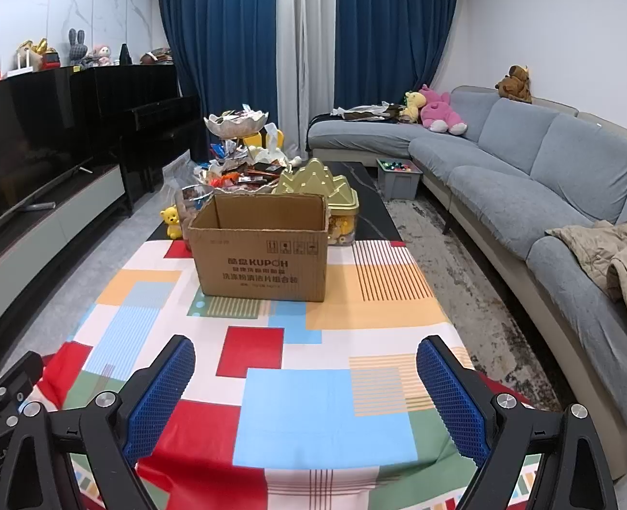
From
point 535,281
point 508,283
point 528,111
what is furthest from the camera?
point 528,111

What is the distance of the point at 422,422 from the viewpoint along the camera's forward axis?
0.334 meters

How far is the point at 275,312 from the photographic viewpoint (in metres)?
0.518

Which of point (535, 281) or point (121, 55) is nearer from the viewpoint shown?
point (535, 281)

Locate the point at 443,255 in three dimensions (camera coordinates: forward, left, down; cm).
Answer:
(139.8, -65.5, 0.6)

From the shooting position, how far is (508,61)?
1.669 meters

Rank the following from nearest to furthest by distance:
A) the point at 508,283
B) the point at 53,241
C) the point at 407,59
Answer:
the point at 508,283
the point at 53,241
the point at 407,59

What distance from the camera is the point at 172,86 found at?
2.438 meters

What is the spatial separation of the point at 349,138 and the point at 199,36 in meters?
1.873

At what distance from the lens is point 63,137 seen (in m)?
1.284

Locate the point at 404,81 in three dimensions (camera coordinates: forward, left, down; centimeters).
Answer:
(250.5, -91.5, -171.9)

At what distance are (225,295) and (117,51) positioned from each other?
268.5cm

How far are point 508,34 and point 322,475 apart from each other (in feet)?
9.636

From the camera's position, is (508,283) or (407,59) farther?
(407,59)

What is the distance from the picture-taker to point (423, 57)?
7.649ft

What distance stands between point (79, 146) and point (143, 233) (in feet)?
2.690

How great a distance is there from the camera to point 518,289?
90.3 centimetres

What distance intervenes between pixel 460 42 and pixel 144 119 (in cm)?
304.8

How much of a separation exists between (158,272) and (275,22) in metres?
2.701

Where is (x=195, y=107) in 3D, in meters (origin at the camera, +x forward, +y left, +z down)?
(2.514, 1.161, -1.454)

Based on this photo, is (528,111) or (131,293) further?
(528,111)

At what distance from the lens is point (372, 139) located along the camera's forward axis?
2.023m

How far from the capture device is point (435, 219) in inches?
68.30
